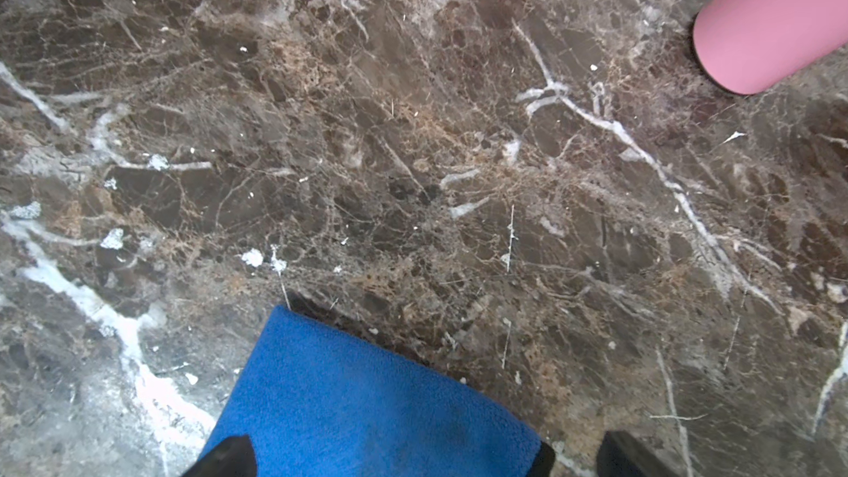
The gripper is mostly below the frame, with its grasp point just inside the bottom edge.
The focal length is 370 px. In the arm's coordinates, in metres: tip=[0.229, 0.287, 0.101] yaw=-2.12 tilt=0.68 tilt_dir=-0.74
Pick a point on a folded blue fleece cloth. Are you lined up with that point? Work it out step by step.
Folded blue fleece cloth: at (374, 448)
Where the gripper would land if it went straight down: (404, 399)
Offset right in the image: about -0.013 m
Offset up in the image: about -0.017 m
Image right, in the arm's axes = (cos(yaw), sin(yaw)) = (cos(-2.12), sin(-2.12)) = (-0.522, -0.853)
Image up, in the arm's axes = (-sin(yaw), cos(yaw)) = (0.853, -0.522)
Move = offset right * image right + offset up * image up = -0.013 * (-0.522, -0.853) + (-0.017) * (0.853, -0.522) = (-0.008, 0.020) m
Target = tip + move = (0.229, 0.287) + (-0.008, 0.020) = (0.221, 0.307) m
Distance to move = sqrt((-0.008)^2 + 0.020^2) = 0.022 m
Lined up (within 0.02 m)? 0.022 >= 0.02, so no
